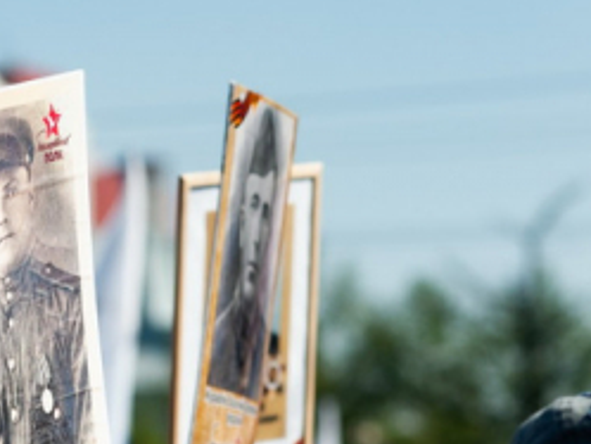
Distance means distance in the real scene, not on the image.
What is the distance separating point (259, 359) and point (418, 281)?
44.3m

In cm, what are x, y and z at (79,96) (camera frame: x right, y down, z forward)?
(-33, -19, 300)

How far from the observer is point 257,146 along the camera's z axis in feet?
12.6

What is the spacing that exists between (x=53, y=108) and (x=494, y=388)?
38260 mm

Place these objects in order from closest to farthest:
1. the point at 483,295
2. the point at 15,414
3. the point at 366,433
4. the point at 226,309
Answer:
1. the point at 15,414
2. the point at 226,309
3. the point at 483,295
4. the point at 366,433

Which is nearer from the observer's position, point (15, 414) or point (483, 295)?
point (15, 414)

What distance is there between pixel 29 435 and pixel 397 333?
44341 millimetres

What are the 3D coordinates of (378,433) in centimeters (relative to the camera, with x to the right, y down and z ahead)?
(192, 489, 4631)

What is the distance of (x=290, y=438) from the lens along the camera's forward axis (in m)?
4.62

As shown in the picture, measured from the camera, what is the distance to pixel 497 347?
37.8 metres

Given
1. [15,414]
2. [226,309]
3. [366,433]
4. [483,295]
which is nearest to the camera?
[15,414]

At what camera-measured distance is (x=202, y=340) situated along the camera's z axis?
3.81 m

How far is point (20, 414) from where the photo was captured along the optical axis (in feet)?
9.64

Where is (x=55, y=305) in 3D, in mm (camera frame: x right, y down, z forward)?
(-356, 123, 2949)

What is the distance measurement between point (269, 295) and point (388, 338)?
142ft

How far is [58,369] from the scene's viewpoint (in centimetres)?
295

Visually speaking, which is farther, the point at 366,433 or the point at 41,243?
the point at 366,433

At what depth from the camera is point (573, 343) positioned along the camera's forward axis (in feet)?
119

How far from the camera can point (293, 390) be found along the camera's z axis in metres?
4.67

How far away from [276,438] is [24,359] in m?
1.72

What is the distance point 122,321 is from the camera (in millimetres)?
6745

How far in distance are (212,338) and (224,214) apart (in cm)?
24

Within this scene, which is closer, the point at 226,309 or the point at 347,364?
the point at 226,309
